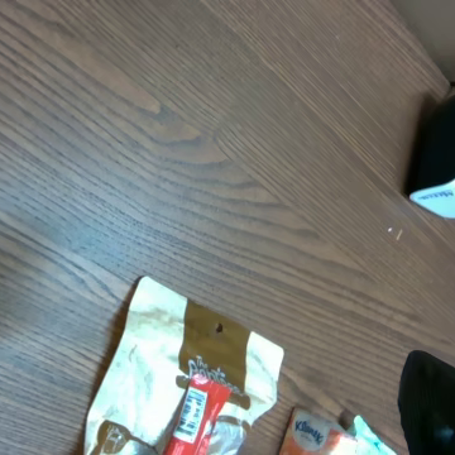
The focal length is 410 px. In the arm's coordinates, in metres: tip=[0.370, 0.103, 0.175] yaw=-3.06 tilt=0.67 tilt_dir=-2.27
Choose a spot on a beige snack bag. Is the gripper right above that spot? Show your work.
Beige snack bag: pixel (182, 341)
Going straight down, the gripper lands at: (35, 280)
Offset right in the picture ≈ 0.095 m
Offset up in the picture ≈ -0.046 m
Picture right, in the arm's axes = (cos(yaw), sin(yaw)) = (cos(-3.06), sin(-3.06)) = (-0.997, -0.082)
Picture up, in the arm's axes = (-sin(yaw), cos(yaw)) = (0.082, -0.997)
Move = offset right * picture right + offset up * picture up = 0.095 * (-0.997, -0.082) + (-0.046) * (0.082, -0.997) = (-0.098, 0.038) m
Goal = tip + move = (0.370, 0.103) + (-0.098, 0.038) = (0.272, 0.141) m
Distance to move = sqrt((-0.098)^2 + 0.038^2) = 0.105 m
Lined up (within 0.02 m)? 0.105 >= 0.02, so no
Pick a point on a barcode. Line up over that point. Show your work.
Barcode: pixel (187, 427)
Going straight down, the gripper lands at: (35, 280)
Offset right in the picture ≈ 0.089 m
Offset up in the picture ≈ -0.098 m
Picture right, in the arm's axes = (cos(yaw), sin(yaw)) = (cos(-3.06), sin(-3.06)) = (-0.997, -0.082)
Picture up, in the arm's axes = (-sin(yaw), cos(yaw)) = (0.082, -0.997)
Move = offset right * picture right + offset up * picture up = 0.089 * (-0.997, -0.082) + (-0.098) * (0.082, -0.997) = (-0.097, 0.090) m
Goal = tip + move = (0.370, 0.103) + (-0.097, 0.090) = (0.273, 0.193) m
Distance to move = sqrt((-0.097)^2 + 0.090^2) = 0.132 m
Lined up to begin with (within 0.02 m)? 0.132 >= 0.02, so no
